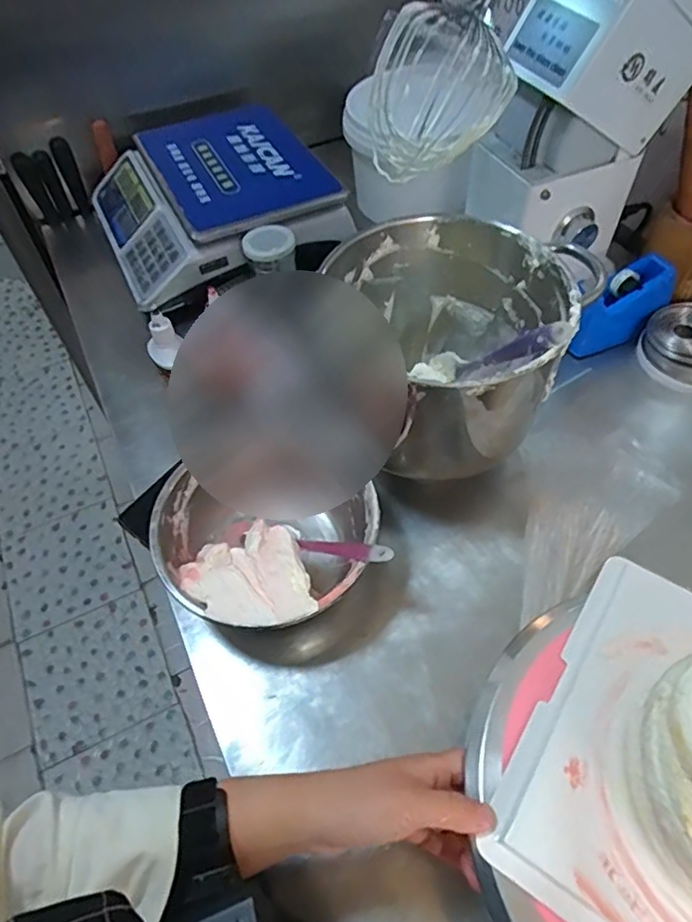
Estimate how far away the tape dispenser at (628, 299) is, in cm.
74.4
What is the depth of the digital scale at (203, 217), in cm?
88.9
